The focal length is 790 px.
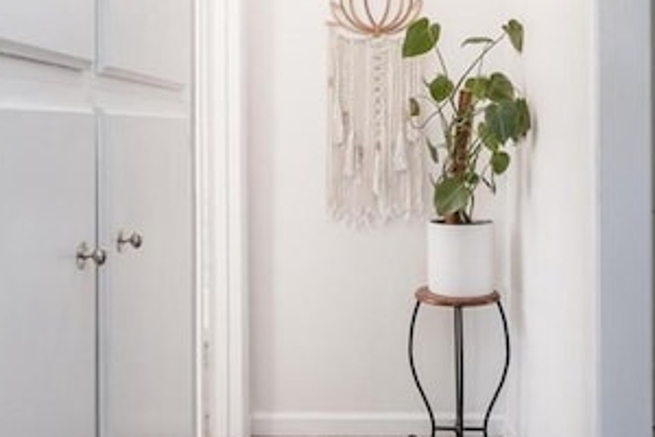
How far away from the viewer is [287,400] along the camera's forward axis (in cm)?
324

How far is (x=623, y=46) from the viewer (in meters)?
1.77

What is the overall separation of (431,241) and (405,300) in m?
0.43

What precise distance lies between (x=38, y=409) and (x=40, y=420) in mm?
17

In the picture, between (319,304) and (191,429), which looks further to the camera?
(319,304)

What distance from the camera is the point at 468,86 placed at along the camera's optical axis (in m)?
2.73

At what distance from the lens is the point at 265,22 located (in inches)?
121

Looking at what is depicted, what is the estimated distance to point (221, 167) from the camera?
296cm

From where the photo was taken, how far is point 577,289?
6.76 ft

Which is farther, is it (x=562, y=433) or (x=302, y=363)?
(x=302, y=363)

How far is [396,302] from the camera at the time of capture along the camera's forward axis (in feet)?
10.5

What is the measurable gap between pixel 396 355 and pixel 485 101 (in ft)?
3.51

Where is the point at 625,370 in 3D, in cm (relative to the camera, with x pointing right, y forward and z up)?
(68, 185, -34)

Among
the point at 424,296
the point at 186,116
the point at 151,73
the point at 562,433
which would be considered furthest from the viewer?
the point at 424,296

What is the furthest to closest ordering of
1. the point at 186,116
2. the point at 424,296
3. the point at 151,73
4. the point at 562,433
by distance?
the point at 424,296 > the point at 562,433 > the point at 186,116 > the point at 151,73

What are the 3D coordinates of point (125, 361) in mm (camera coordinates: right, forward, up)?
(-319, 1304, -223)

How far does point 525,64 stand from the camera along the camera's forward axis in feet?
8.96

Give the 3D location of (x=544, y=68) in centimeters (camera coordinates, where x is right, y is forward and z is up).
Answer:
(67, 239, 46)

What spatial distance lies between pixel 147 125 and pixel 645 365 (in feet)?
4.08

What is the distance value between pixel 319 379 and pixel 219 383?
0.41 metres

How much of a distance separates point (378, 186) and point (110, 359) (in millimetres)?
1967

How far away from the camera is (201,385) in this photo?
310 centimetres

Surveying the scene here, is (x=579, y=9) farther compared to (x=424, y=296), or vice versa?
(x=424, y=296)
